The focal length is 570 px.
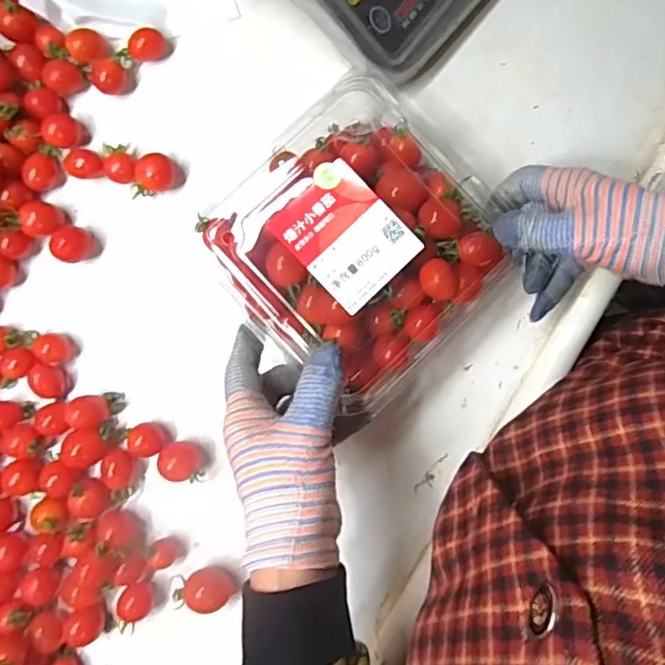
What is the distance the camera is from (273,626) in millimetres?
308

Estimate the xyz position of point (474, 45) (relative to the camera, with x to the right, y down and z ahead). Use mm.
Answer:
(110, -222, 401)

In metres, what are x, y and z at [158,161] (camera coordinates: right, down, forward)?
(-0.121, -0.124, 0.415)

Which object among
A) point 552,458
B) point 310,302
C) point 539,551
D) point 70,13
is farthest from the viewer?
point 70,13

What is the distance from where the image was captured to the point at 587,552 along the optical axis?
20.9cm

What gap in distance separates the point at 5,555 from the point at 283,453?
0.790ft

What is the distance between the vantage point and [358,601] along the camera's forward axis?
1.444 feet

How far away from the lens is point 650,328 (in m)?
0.384

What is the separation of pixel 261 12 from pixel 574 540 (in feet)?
1.345

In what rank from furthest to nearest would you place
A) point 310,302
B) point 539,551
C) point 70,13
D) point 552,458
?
1. point 70,13
2. point 310,302
3. point 552,458
4. point 539,551

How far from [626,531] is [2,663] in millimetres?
398

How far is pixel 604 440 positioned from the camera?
0.242 m

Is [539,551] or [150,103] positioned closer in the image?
[539,551]

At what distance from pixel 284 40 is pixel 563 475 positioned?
366mm

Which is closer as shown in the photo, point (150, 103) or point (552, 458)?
point (552, 458)

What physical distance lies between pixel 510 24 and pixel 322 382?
0.308 metres

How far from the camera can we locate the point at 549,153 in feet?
1.316

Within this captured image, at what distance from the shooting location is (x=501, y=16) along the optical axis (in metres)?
0.397

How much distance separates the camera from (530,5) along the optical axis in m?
0.398

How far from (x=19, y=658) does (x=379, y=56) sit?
0.463 meters

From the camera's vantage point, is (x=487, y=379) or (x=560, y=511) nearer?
(x=560, y=511)

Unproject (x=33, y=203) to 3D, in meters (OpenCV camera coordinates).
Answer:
(-0.208, -0.095, 0.431)

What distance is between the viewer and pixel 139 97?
1.420 ft
